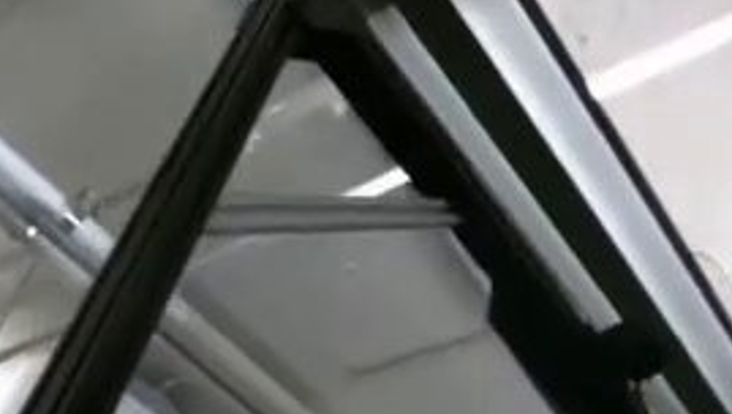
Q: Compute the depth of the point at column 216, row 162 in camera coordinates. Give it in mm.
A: 483
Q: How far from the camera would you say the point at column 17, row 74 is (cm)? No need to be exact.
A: 267
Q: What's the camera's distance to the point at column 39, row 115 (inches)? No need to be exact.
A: 109
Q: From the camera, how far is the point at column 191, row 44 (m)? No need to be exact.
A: 2.55
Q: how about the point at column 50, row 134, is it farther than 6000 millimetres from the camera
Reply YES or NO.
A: NO
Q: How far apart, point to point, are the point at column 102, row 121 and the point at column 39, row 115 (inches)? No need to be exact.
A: 8
